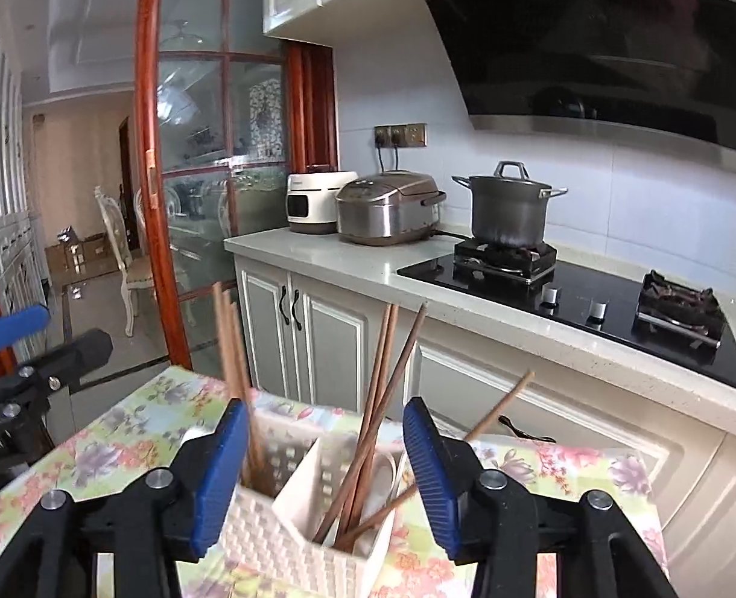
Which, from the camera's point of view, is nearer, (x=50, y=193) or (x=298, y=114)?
(x=298, y=114)

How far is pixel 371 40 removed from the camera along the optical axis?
1.283 m

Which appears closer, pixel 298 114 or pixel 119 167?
pixel 298 114

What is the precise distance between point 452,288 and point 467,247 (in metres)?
0.181

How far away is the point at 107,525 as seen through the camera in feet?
0.186

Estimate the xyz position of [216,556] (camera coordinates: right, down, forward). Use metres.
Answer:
(-0.144, 0.257, 0.283)

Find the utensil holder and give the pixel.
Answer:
(300, 528)

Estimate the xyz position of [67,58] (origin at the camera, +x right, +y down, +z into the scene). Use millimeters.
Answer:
(-3093, -2702, 2352)

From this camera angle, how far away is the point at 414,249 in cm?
108.3

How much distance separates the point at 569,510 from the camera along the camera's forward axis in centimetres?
7.3

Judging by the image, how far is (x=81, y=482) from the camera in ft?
1.090

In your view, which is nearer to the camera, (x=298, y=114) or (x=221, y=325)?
(x=221, y=325)

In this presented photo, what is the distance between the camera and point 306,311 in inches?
42.08

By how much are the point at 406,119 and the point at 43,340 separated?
2.912 m

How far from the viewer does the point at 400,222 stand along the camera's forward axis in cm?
110.3

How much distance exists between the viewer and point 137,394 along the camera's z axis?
0.534 meters

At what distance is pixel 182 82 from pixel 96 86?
3.837 metres

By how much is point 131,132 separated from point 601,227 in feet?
18.114
